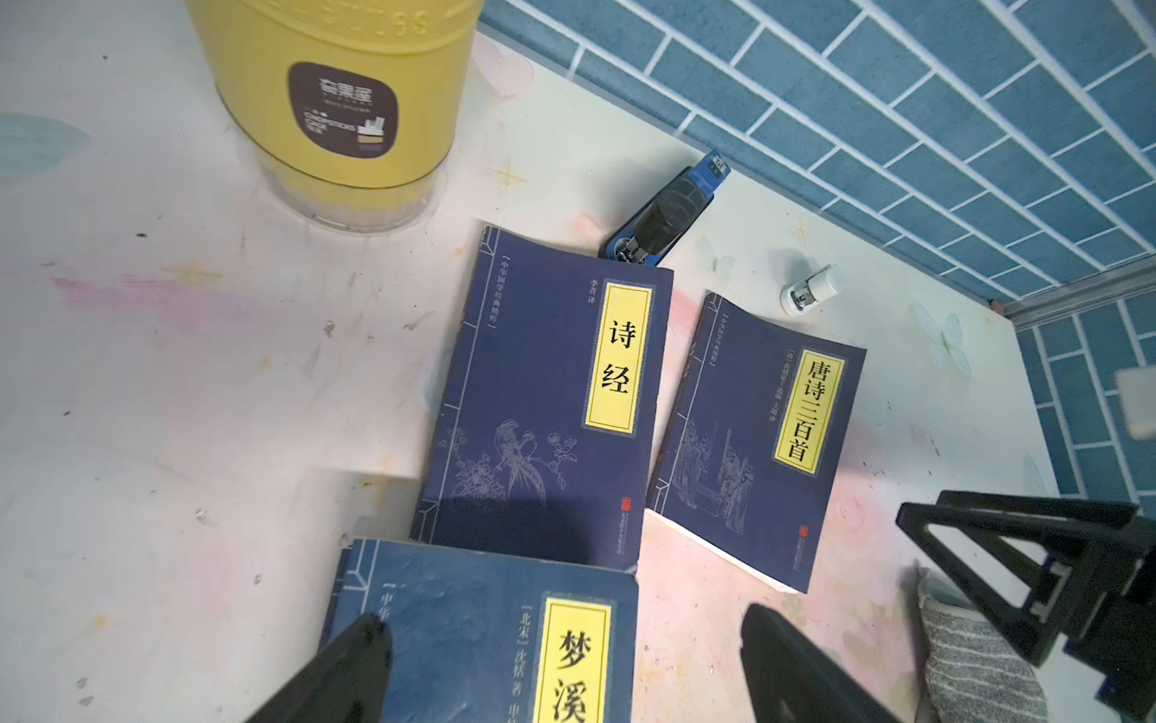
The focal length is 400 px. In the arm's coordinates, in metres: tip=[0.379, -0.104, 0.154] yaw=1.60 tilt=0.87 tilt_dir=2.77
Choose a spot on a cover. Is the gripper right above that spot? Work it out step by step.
Cover: pixel (512, 634)
Going straight down, the gripper lands at: (472, 574)
Offset right in the image ≈ 0.018 m
Offset up in the image ≈ -0.023 m
Image right, in the arm's axes = (cos(yaw), sin(yaw)) = (cos(1.60), sin(1.60)) = (-0.029, 1.000)
Image up, in the arm's axes = (-sin(yaw), cos(yaw)) = (-1.000, -0.029)
Move = offset right × image right + offset up × image up = 0.018 × (-0.029, 1.000) + (-0.023) × (-1.000, -0.029) = (0.022, 0.019) m
New position = tip + move = (0.379, -0.104) + (0.022, 0.019) = (0.401, -0.085) m
Distance to move = √(0.022² + 0.019²) = 0.029 m
Lined up (within 0.02 m)? 0.029 ≥ 0.02, so no
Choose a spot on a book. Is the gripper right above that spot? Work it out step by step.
Book: pixel (752, 445)
Going straight down, the gripper lands at: (472, 574)
Offset right in the image ≈ 0.212 m
Offset up in the image ≈ 0.073 m
Image right, in the arm's axes = (cos(yaw), sin(yaw)) = (cos(1.60), sin(1.60)) = (-0.029, 1.000)
Image up, in the arm's axes = (-sin(yaw), cos(yaw)) = (-1.000, -0.029)
Move = offset right × image right + offset up × image up = 0.212 × (-0.029, 1.000) + 0.073 × (-1.000, -0.029) = (-0.079, 0.210) m
New position = tip + move = (0.379, -0.104) + (-0.079, 0.210) = (0.300, 0.106) m
Distance to move = √((-0.079)² + 0.210²) = 0.224 m
Lined up (within 0.02 m)? 0.224 ≥ 0.02, so no
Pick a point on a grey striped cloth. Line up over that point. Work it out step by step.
Grey striped cloth: pixel (981, 681)
Going straight down, the gripper lands at: (472, 574)
Offset right in the image ≈ 0.393 m
Offset up in the image ≈ -0.087 m
Image right, in the arm's axes = (cos(yaw), sin(yaw)) = (cos(1.60), sin(1.60)) = (-0.029, 1.000)
Image up, in the arm's axes = (-sin(yaw), cos(yaw)) = (-1.000, -0.029)
Move = offset right × image right + offset up × image up = 0.393 × (-0.029, 1.000) + (-0.087) × (-1.000, -0.029) = (0.076, 0.396) m
New position = tip + move = (0.379, -0.104) + (0.076, 0.396) = (0.455, 0.292) m
Distance to move = √(0.076² + 0.396²) = 0.403 m
Lined up before the move (within 0.02 m)? 0.403 ≥ 0.02, so no
